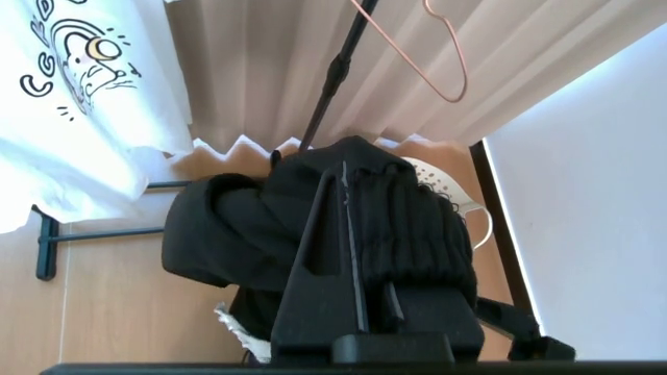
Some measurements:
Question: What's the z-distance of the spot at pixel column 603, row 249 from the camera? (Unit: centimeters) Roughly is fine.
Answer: Maybe 112 centimeters.

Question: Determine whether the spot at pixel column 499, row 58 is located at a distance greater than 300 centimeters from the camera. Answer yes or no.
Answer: No

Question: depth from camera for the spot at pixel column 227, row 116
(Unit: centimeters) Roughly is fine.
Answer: I'd estimate 110 centimeters.

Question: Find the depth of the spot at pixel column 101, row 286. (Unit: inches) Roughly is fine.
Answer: The spot at pixel column 101, row 286 sits about 43 inches away.

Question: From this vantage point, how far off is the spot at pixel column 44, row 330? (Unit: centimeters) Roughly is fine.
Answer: I'd estimate 103 centimeters.

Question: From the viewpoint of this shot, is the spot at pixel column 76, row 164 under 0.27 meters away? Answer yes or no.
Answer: No

